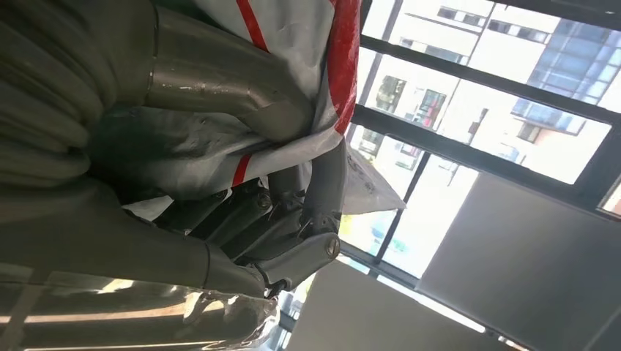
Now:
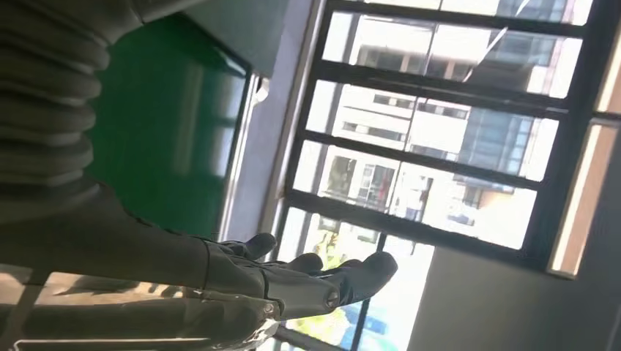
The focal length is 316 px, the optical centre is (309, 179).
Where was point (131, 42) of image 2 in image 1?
out of view
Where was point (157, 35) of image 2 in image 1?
out of view
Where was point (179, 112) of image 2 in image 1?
out of view
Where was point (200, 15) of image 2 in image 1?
out of view
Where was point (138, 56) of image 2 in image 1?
out of view
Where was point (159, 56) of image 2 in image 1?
out of view
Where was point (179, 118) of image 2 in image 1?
out of view
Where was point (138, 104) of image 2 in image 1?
out of view
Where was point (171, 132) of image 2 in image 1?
out of view
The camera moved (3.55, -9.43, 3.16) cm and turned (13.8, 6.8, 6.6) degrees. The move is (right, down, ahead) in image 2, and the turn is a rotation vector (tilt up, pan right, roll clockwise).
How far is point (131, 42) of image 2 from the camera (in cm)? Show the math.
Same point in image 1: out of view, so can't triangulate
Depth ≈ 35.5 cm
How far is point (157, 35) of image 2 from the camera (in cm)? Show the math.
Same point in image 1: out of view, so can't triangulate
Depth ≈ 39.0 cm
